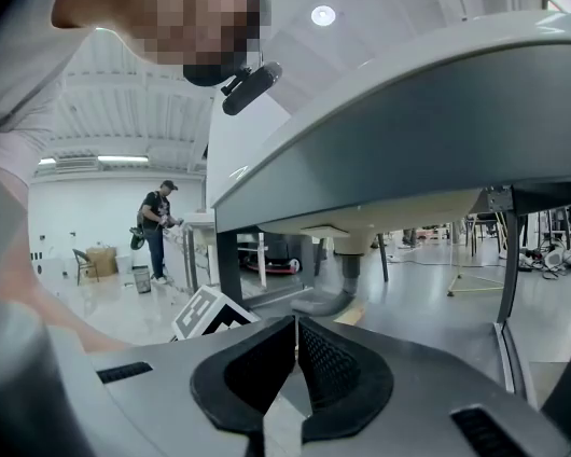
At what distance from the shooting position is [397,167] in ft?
0.287

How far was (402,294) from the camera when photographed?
748mm

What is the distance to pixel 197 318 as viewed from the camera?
14.1 centimetres

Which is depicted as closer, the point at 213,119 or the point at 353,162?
the point at 353,162

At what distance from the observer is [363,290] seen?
0.918 meters

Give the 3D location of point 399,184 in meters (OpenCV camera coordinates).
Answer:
(0.071, -0.028, 0.088)

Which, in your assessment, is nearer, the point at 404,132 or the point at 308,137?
the point at 404,132

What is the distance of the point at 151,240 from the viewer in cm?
219.9

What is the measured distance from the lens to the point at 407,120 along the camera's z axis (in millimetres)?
76

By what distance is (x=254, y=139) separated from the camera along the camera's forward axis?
2.643m

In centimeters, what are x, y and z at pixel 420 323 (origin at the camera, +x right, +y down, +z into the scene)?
(35.2, 24.9, 30.7)

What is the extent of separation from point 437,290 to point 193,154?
445.5 centimetres

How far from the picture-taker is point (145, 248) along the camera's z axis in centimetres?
356.2

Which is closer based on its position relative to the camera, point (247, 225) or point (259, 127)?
point (247, 225)

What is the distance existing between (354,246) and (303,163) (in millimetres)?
210

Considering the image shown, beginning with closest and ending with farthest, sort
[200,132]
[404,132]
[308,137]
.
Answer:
[404,132] → [308,137] → [200,132]

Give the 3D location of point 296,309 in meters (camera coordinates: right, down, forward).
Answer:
(0.031, 0.239, 0.447)

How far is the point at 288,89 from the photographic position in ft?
13.648

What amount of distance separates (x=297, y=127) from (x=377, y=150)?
0.091 m

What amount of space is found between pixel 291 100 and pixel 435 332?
588.1 cm

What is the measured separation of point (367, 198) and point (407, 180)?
3.0 cm

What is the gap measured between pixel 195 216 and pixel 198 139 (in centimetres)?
293.4

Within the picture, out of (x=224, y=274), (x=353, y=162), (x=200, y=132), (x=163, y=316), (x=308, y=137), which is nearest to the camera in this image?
(x=353, y=162)
